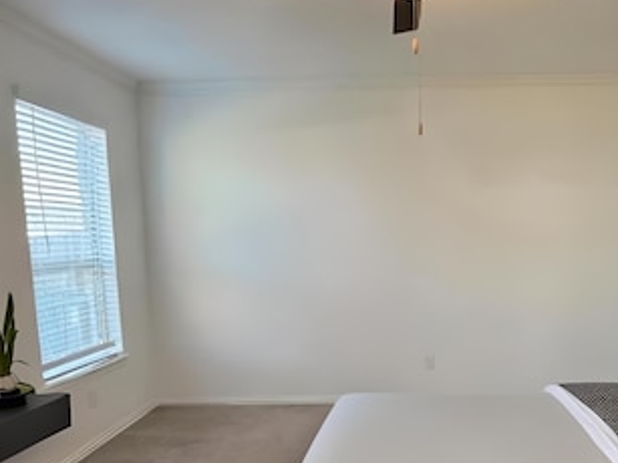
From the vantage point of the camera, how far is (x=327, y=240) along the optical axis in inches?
192

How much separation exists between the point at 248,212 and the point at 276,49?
4.63ft

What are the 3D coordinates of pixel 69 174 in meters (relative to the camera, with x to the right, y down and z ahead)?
(-1.50, -0.34, 4.20)

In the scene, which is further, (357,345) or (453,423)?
(357,345)

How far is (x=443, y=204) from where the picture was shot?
4.70 metres

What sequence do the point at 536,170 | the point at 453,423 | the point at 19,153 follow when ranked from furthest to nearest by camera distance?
the point at 536,170 → the point at 19,153 → the point at 453,423

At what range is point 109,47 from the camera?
13.7 feet

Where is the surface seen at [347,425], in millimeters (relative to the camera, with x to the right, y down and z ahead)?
(185, 897, 2651)

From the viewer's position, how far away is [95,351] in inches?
172

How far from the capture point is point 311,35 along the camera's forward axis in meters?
3.73

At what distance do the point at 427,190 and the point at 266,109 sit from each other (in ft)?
4.68

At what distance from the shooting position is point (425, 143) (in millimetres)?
4735

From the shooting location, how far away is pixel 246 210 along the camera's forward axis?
499cm

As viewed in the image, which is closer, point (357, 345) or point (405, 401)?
point (405, 401)

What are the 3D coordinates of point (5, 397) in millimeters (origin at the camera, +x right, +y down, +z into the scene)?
(-1437, 821, 3065)

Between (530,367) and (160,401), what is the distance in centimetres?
312

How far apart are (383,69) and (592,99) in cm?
166

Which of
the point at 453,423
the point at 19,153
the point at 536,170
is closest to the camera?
the point at 453,423

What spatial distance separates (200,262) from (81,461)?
5.82ft

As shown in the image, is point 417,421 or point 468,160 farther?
point 468,160

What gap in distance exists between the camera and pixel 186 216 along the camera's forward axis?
5.10 metres

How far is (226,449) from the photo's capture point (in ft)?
13.0

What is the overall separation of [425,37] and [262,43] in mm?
1016
